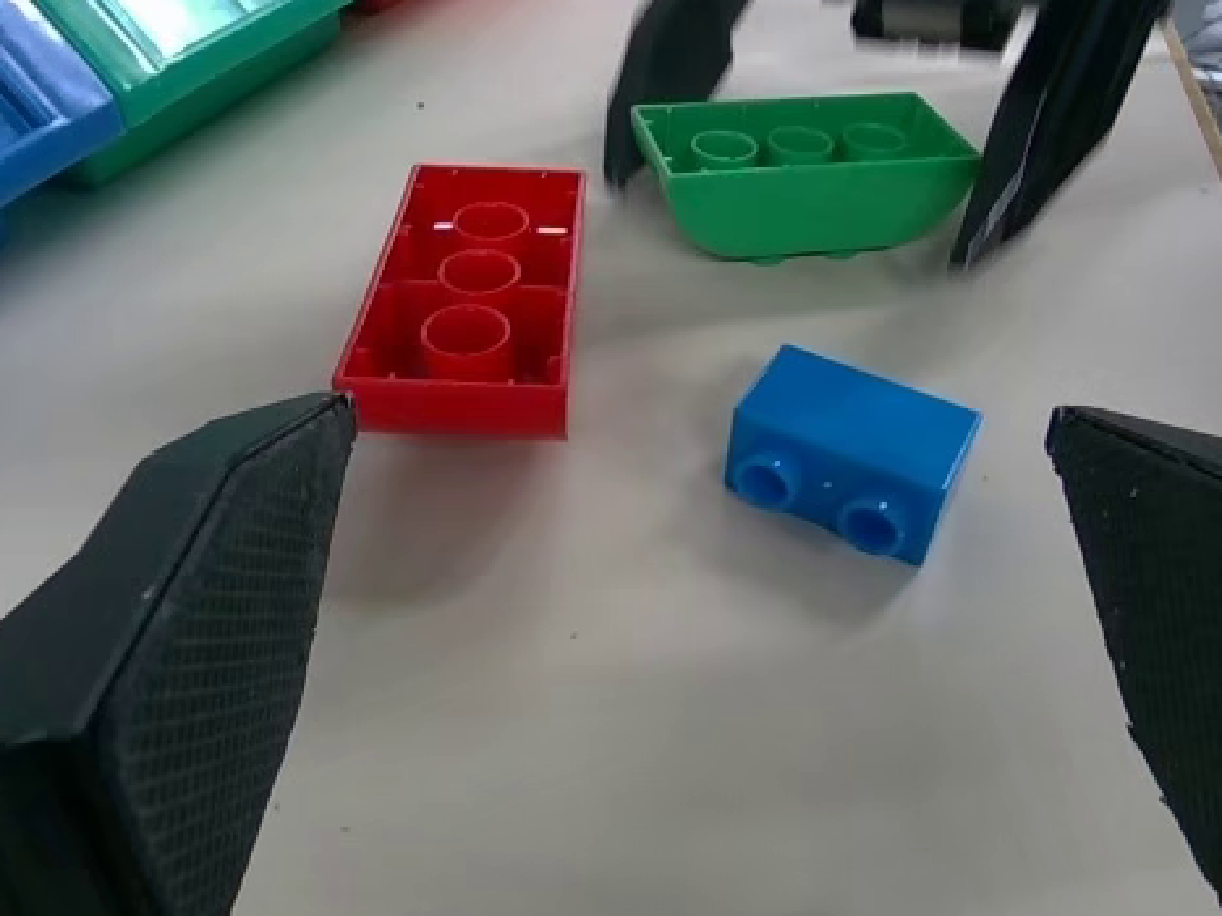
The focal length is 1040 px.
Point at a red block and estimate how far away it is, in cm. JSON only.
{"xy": [456, 352], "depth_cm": 15.4}
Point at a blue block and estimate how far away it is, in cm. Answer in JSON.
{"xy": [851, 451], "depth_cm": 14.2}
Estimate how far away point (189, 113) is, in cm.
24.0
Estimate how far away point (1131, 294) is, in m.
0.20
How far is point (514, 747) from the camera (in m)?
0.12
